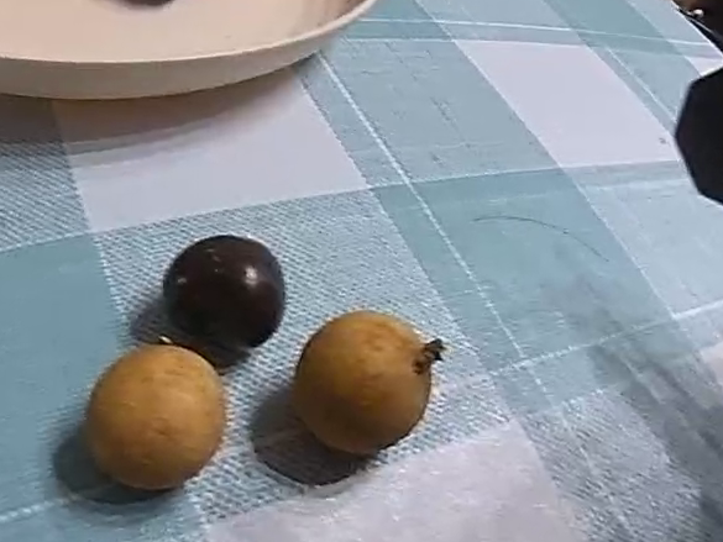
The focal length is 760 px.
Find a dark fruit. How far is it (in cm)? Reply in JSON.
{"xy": [225, 283], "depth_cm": 14.6}
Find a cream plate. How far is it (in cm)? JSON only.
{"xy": [61, 26], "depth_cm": 20.1}
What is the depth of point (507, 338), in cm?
18.9
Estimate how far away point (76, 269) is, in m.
0.160
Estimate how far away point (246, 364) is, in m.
0.161
